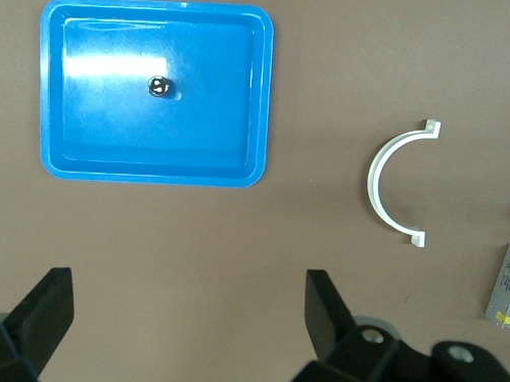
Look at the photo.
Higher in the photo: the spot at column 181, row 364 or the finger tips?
the finger tips
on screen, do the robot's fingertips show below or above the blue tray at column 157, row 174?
below
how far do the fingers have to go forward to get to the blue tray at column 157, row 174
42.9 centimetres
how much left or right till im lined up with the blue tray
7.4 centimetres left
